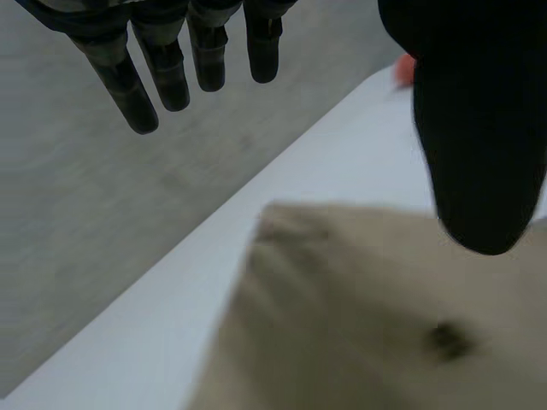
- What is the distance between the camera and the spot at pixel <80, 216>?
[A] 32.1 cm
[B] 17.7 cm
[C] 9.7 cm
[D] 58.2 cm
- D
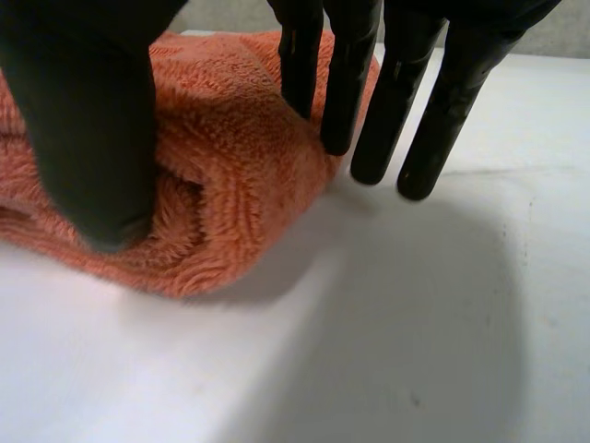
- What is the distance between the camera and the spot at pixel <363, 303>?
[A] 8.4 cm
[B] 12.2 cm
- B
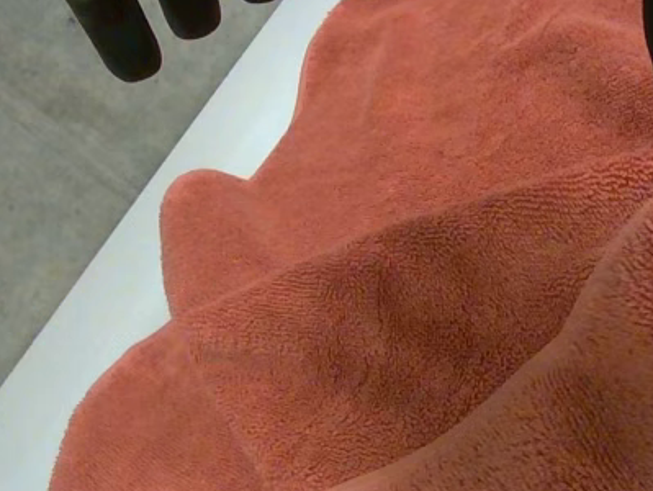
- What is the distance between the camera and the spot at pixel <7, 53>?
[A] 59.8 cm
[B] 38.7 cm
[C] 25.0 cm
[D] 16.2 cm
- A
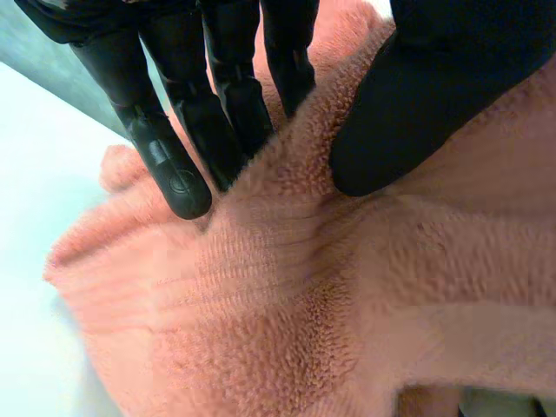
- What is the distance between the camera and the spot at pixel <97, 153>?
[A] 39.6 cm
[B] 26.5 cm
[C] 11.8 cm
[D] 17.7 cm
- A
